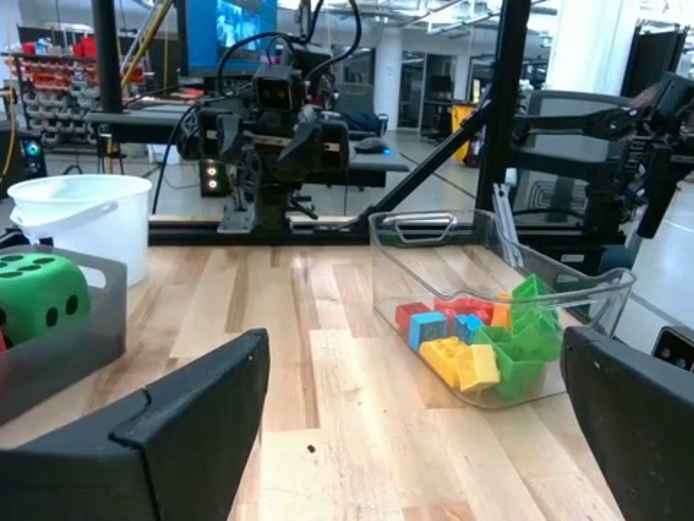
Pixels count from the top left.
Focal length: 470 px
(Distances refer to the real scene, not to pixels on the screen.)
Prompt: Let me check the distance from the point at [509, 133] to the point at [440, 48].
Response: My estimate is 3.70 m.

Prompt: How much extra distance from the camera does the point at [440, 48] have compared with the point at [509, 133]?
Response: 3.28 m, approximately.

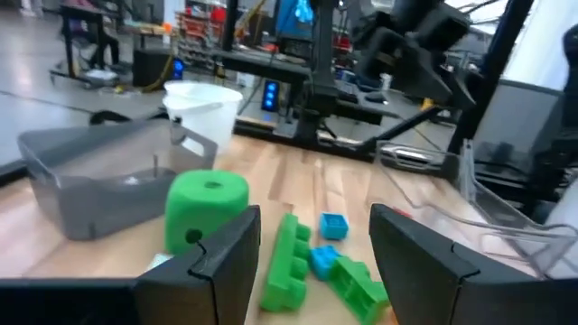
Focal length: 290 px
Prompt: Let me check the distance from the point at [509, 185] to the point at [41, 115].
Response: My estimate is 3.50 m.

